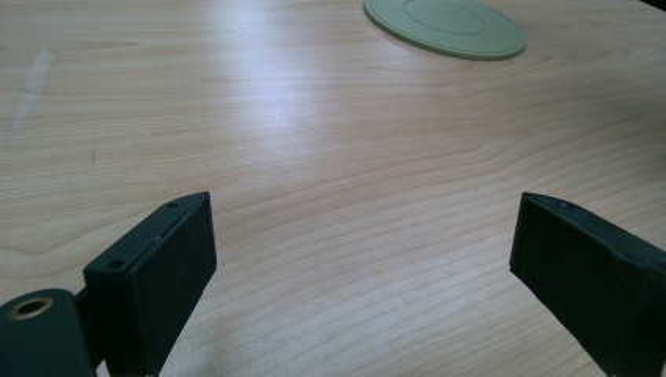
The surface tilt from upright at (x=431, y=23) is 90 deg.
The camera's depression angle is 47 deg.
